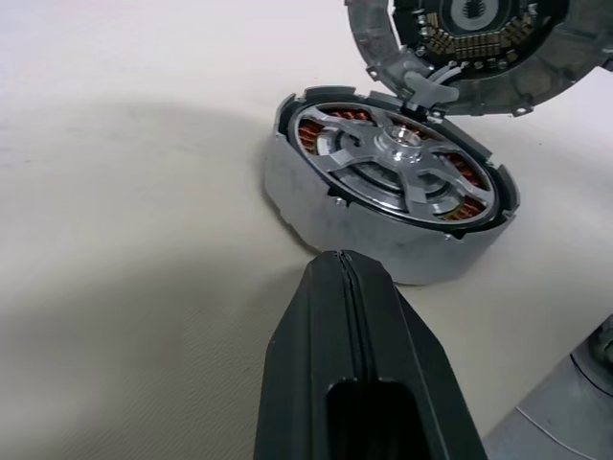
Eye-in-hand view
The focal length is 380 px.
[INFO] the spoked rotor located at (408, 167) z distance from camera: 0.124m
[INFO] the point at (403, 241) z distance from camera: 0.111m
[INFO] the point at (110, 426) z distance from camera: 0.074m
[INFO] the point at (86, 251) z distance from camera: 0.100m
